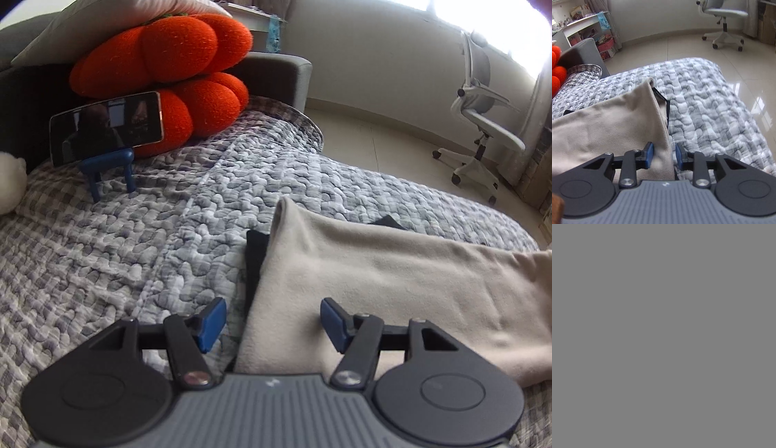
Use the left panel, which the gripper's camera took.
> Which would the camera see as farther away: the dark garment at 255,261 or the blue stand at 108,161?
Between the dark garment at 255,261 and the blue stand at 108,161, the one lying at greater depth is the blue stand.
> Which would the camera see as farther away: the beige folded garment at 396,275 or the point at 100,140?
Between the beige folded garment at 396,275 and the point at 100,140, the one lying at greater depth is the point at 100,140.
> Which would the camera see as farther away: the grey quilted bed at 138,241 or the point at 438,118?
Between the grey quilted bed at 138,241 and the point at 438,118, the one lying at greater depth is the point at 438,118.
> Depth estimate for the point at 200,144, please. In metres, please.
Seen from the camera, the point at 200,144 lies at a depth of 0.403 m.
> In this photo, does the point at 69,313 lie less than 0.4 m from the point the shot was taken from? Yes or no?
yes
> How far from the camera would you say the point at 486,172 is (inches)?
From the lens, the point at 486,172 is about 50.4 in away.
